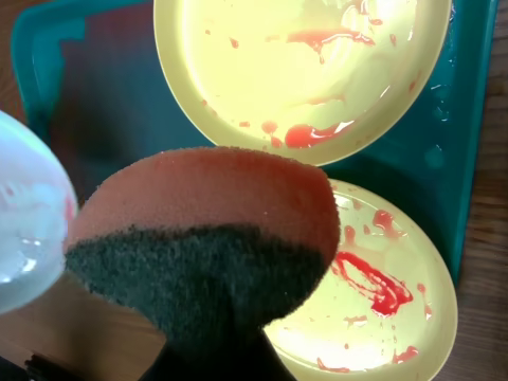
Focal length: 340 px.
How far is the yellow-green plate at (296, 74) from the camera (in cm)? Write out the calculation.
True size ≈ 17.5 cm
Opposite edges: (168, 82), (424, 82)
Size in the image = 424 - 168 = 256 px
Depth = focal length * true size / size in the image = 340 * 17.5 / 256 = 23.2 cm
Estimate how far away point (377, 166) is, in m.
0.237
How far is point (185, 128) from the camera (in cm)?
30.3
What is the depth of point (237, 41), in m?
0.246
